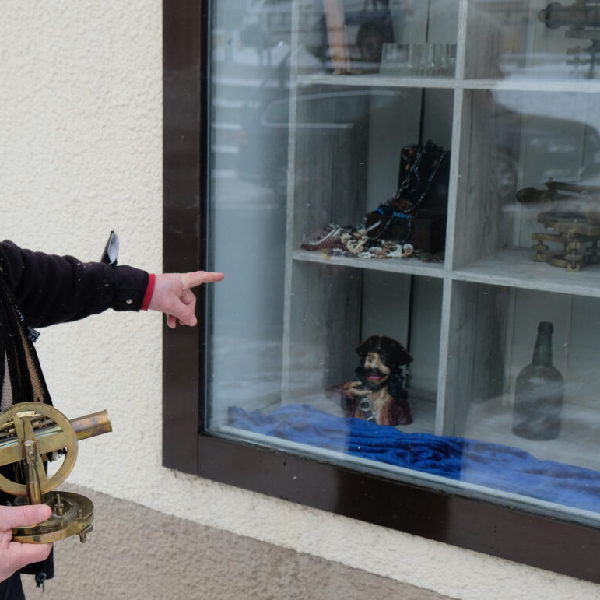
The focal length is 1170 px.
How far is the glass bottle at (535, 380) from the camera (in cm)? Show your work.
Endpoints: (544, 321), (535, 440)
Physical size ≈ 23.8 cm
Size in pixels = sqrt((544 - 535)^2 + (440 - 321)^2) = 119 px
Depth = focal length * physical size / size in pixels = 1170 * 23.8 / 119 = 234.0 cm
